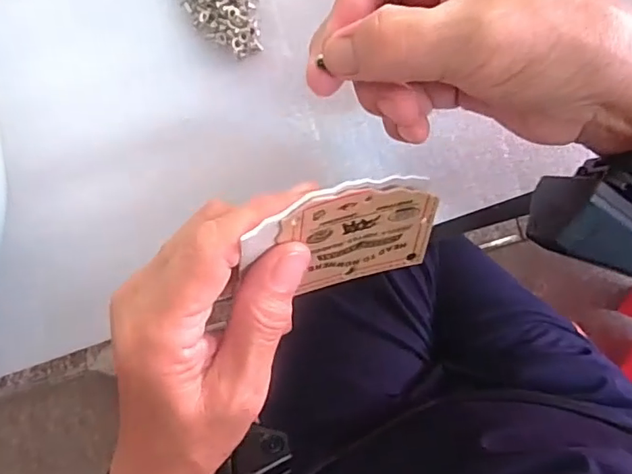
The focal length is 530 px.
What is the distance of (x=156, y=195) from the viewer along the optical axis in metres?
0.282

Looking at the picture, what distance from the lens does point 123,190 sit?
0.280m

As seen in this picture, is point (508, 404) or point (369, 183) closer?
point (369, 183)

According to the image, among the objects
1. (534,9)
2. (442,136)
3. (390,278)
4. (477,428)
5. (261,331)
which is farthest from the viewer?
(390,278)

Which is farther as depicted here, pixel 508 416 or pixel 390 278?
pixel 390 278

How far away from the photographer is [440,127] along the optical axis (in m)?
0.270

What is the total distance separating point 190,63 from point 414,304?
10.77 inches

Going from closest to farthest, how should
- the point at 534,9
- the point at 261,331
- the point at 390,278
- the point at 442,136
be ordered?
the point at 534,9
the point at 261,331
the point at 442,136
the point at 390,278

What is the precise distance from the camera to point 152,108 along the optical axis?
27.8cm

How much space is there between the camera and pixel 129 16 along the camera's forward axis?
0.275 metres

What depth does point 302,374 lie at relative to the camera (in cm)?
40.9

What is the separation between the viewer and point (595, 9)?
0.174m

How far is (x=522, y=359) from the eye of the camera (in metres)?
0.428

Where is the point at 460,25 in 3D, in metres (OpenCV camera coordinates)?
(0.047, -0.069, 0.171)

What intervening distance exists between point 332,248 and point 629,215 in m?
0.117

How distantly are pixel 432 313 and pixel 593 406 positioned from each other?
143 millimetres

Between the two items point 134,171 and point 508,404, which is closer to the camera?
point 134,171

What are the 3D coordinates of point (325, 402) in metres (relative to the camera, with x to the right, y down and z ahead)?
(0.007, 0.129, 0.413)

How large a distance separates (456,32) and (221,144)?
0.480 ft

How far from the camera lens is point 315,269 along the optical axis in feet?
0.722

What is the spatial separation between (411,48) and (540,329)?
347mm

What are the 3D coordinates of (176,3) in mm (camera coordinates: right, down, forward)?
(-72, -121, 276)

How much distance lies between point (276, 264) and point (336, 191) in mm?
34
